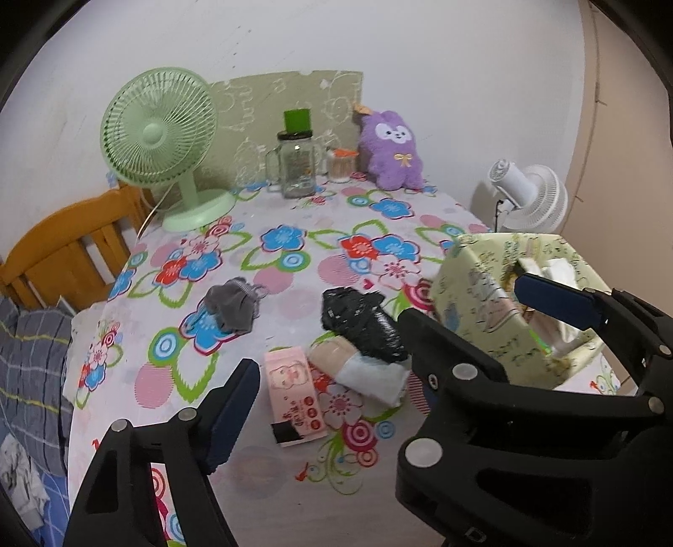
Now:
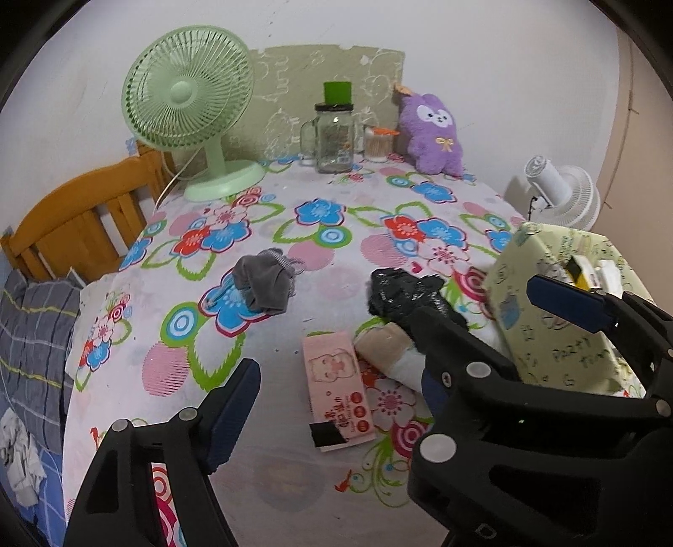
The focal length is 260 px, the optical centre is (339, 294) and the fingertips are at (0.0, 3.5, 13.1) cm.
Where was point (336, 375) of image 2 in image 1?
[292, 382]
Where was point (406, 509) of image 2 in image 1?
[358, 497]
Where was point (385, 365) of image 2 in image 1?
[334, 372]
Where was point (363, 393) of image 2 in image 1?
[315, 397]
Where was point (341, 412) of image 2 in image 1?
[296, 413]
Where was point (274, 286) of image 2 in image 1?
[239, 310]
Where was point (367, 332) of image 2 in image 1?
[318, 345]
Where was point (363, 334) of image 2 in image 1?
[314, 347]
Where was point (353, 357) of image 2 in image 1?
[306, 367]
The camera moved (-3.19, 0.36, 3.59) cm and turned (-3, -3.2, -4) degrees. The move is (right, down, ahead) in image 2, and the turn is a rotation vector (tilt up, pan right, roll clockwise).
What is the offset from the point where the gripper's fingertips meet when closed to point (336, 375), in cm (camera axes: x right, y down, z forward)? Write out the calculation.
In image 1: (292, 382)
Lens distortion: too large to triangulate
Depth by eye ≈ 18.6 cm
Right of the camera ≈ -0.2 cm
Down from the camera ≈ 6.0 cm
From the fingertips = (right, down, depth) − fingertips = (-0.2, 6.0, 18.6) − (0.0, 3.5, 13.1) = (-0.2, 2.5, 5.5) cm
Between the fingers? no
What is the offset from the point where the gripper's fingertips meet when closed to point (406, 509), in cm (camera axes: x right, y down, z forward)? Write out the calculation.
In image 1: (358, 497)
Lens distortion: too large to triangulate
Depth by eye ≈ 12.4 cm
Right of the camera ≈ 4.5 cm
Down from the camera ≈ 14.4 cm
From the fingertips = (right, down, depth) − fingertips = (4.5, 14.4, 12.4) − (0.0, 3.5, 13.1) = (4.5, 10.9, -0.7) cm
Between the fingers? no
